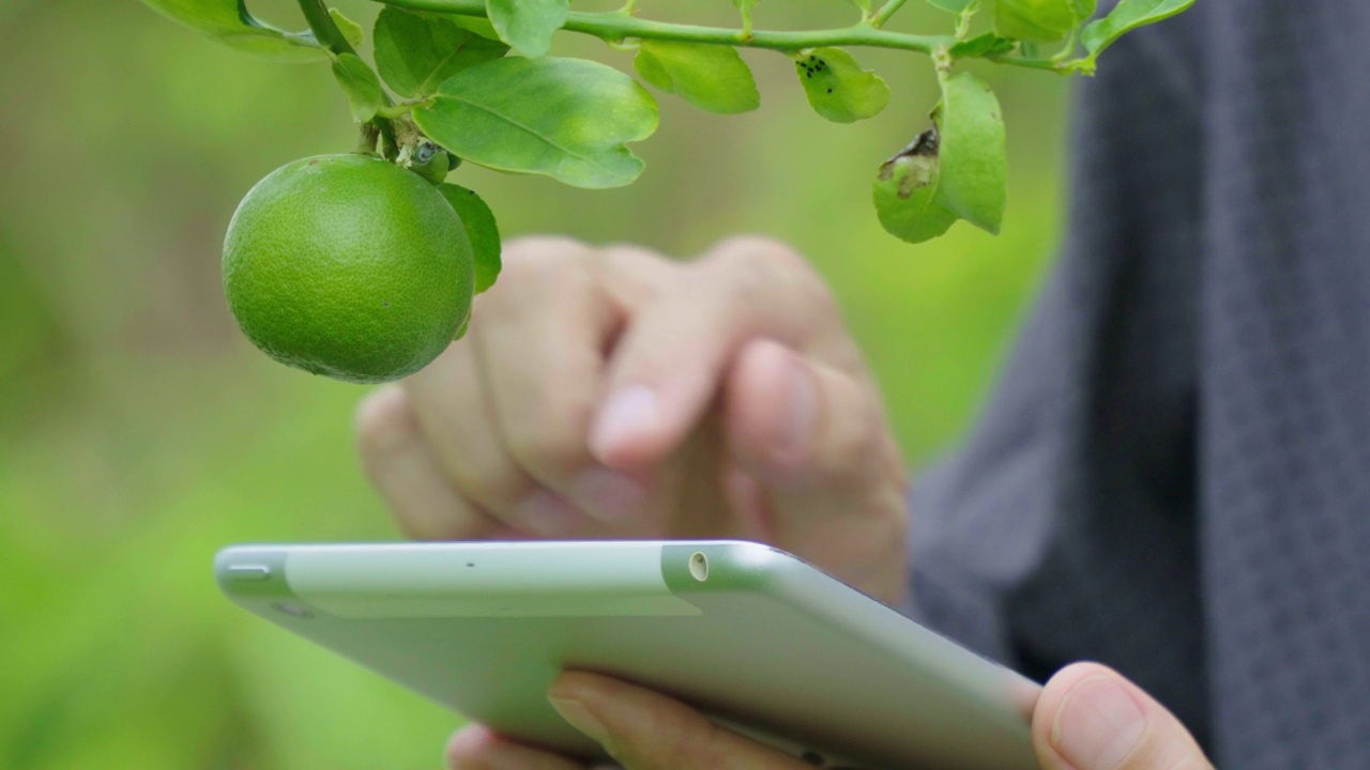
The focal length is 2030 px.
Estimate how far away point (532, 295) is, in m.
0.66
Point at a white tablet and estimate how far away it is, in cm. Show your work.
Position in the image: (647, 637)
Edges: (215, 569), (1031, 706)
Apparent size = sqrt((1031 - 215)^2 + (706 - 569)^2) = 827 px
Actual size: about 19.6 cm
Depth = focal length * actual size / apparent size = 2030 * 19.6 / 827 = 48.1 cm
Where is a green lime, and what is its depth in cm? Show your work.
Position in the image: (347, 267)
Edges: (226, 237), (470, 301)
Apparent size = sqrt((470 - 226)^2 + (301 - 237)^2) = 252 px
Actual size: about 4.6 cm
Depth = focal length * actual size / apparent size = 2030 * 4.6 / 252 = 37.1 cm
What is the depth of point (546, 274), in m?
0.67
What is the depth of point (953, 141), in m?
0.36
